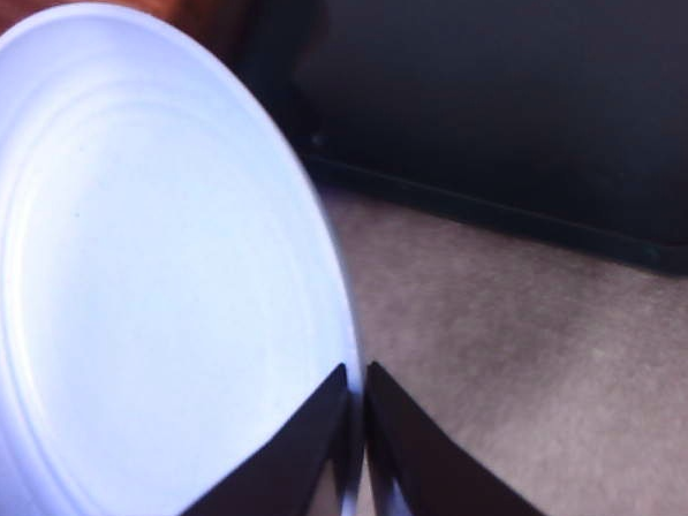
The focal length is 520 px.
Along the viewing direction, how far away is the spot at x=629, y=202, in millimetres? Format: JSON
Answer:
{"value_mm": 211}
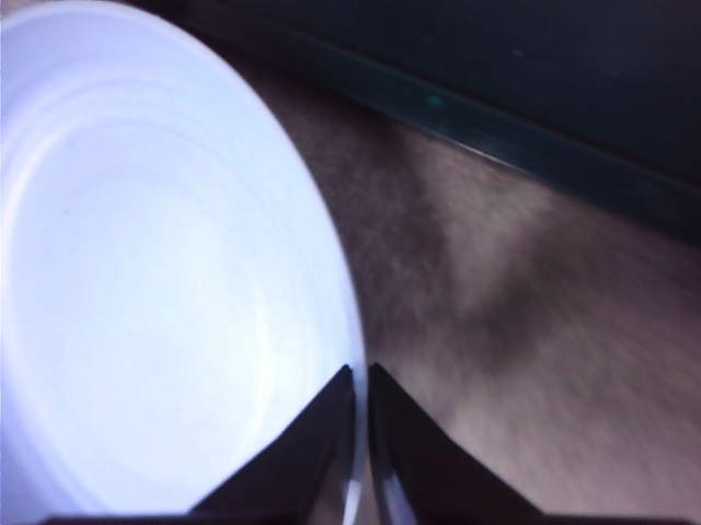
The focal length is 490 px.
Along the viewing direction, how far away is the spot at x=601, y=254, in millimetres? Format: JSON
Answer:
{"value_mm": 114}
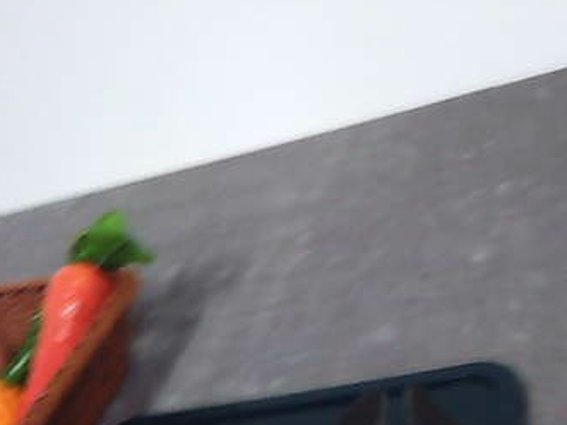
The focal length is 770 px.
Along the viewing direction, how far away is the spot at x=201, y=283, in millimetres? Format: JSON
Answer:
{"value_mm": 636}
